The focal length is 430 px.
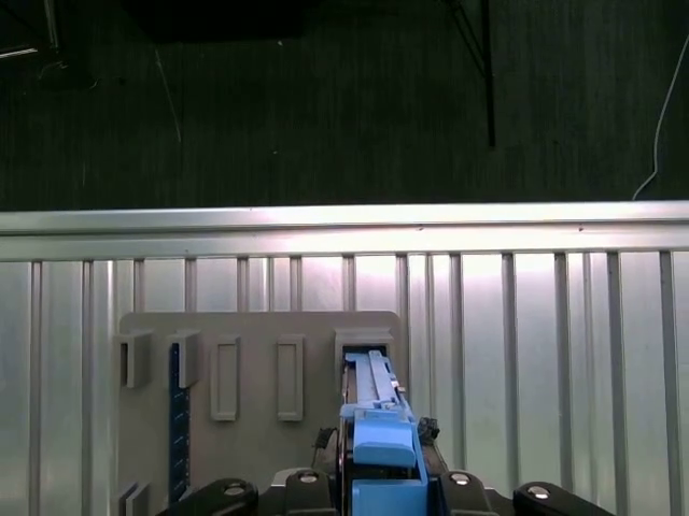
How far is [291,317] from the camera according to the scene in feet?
1.009

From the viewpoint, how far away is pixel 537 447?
311 mm

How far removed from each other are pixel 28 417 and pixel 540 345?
0.384 m

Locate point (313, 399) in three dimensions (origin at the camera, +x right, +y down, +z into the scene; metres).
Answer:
(-0.022, 0.098, 0.304)

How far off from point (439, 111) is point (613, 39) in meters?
0.516

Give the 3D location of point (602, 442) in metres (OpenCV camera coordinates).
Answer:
(0.190, 0.133, 0.311)

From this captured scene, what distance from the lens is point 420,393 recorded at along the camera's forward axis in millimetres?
313

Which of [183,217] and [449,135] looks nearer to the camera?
[183,217]

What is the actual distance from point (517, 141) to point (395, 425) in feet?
3.724

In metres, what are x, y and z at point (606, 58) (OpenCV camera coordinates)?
(0.706, -0.550, 1.134)

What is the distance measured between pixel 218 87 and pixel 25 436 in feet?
3.346

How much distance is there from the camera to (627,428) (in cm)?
31.1

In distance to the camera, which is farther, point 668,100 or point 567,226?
point 668,100

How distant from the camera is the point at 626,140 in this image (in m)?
1.114

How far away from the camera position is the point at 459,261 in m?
0.318

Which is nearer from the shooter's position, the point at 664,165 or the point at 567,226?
the point at 567,226

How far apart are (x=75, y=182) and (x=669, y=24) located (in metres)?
1.651

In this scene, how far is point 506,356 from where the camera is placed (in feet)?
1.031

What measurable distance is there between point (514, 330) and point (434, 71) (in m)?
0.994

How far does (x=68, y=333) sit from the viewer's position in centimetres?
31.5

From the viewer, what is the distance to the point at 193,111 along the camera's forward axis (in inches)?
44.48
